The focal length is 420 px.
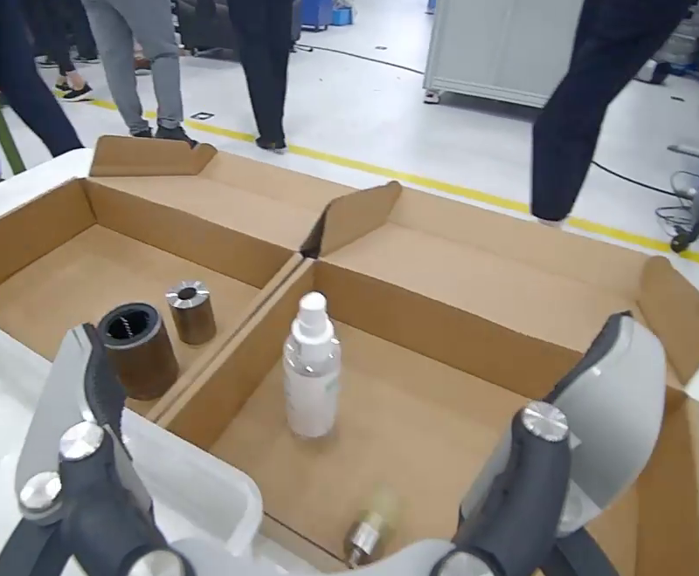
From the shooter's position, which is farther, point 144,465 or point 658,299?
point 658,299

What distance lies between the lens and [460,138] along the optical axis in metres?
2.309

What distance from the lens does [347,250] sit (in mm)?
430

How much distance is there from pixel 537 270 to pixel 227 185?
45.0 centimetres

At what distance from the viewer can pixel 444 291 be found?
1.262 ft

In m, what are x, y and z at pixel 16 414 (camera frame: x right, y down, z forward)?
(-0.283, 0.108, 0.326)

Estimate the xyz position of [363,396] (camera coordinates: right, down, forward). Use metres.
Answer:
(0.009, 0.096, 0.361)

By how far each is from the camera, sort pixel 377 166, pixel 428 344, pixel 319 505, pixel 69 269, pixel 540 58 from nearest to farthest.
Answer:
pixel 319 505 < pixel 428 344 < pixel 69 269 < pixel 377 166 < pixel 540 58

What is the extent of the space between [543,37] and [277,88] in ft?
5.201

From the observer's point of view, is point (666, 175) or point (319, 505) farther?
point (666, 175)

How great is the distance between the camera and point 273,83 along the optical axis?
1.784m

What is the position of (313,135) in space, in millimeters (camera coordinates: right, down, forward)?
(-213, -802, 2216)

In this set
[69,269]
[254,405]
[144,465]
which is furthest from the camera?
[69,269]

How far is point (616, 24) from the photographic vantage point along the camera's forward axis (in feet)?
3.809

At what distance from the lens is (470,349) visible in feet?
1.224

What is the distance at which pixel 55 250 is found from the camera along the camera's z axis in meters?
0.478

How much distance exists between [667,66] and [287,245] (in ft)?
15.483

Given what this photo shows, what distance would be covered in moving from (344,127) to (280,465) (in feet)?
7.391

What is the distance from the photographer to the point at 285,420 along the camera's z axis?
13.42 inches

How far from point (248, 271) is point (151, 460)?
23.2 cm

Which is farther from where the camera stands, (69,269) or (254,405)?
(69,269)

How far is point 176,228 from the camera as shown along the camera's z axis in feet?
1.505

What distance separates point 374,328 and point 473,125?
7.754 feet
